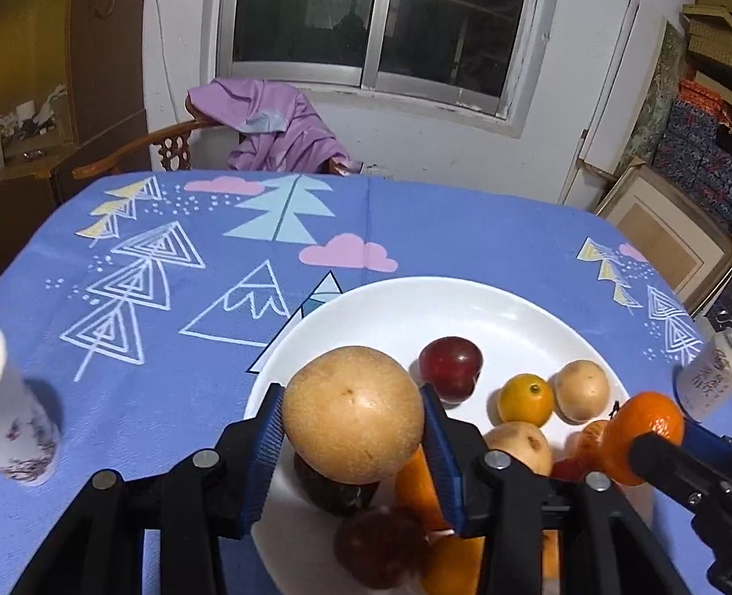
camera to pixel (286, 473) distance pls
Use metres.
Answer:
Approximately 0.152 metres.
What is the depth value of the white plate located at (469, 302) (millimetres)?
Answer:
Approximately 255 millimetres.
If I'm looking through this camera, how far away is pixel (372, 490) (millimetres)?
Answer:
Approximately 145 millimetres.
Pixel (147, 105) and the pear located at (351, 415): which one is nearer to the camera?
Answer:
The pear located at (351, 415).
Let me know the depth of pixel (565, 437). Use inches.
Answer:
Approximately 7.8 inches.
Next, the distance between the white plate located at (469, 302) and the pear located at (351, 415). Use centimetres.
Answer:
Approximately 18.4 centimetres.
